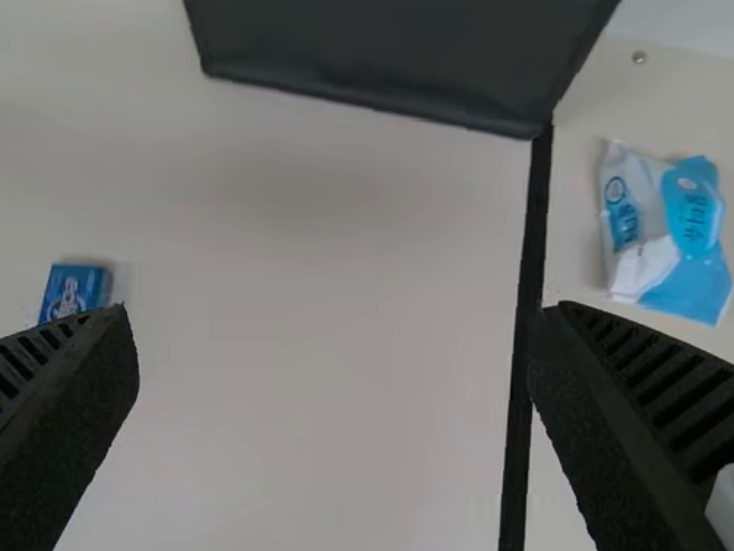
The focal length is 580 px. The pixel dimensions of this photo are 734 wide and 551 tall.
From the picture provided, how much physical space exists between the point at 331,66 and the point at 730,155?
36.2cm

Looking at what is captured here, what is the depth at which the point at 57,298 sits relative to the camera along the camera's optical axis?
1.297ft

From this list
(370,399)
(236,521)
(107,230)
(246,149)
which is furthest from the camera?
(246,149)

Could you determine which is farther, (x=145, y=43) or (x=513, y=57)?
(x=145, y=43)

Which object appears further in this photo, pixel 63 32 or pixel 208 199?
pixel 63 32

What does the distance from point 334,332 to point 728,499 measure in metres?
0.371

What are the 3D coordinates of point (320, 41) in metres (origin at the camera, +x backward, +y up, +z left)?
(-0.440, 0.178, 0.035)

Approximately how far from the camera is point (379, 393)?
0.412 meters

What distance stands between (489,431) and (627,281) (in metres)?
0.153

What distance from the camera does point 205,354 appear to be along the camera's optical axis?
0.413 metres

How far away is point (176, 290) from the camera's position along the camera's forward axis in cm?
42.8

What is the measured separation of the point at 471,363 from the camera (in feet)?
1.392

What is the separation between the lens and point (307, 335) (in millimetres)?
423

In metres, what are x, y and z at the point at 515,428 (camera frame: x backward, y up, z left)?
(-0.410, -0.110, -0.107)

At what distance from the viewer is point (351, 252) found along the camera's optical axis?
0.449 metres

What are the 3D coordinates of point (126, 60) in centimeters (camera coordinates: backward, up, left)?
(-49.5, 18.5, 20.7)

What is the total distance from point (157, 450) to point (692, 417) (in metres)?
0.376

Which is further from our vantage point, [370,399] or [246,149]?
[246,149]

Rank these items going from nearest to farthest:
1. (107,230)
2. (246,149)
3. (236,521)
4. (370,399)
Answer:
(236,521) → (370,399) → (107,230) → (246,149)

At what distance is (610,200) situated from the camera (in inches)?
18.16

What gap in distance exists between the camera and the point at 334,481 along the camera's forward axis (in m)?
0.389

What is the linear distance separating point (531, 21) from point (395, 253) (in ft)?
0.622

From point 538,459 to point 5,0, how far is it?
0.587m
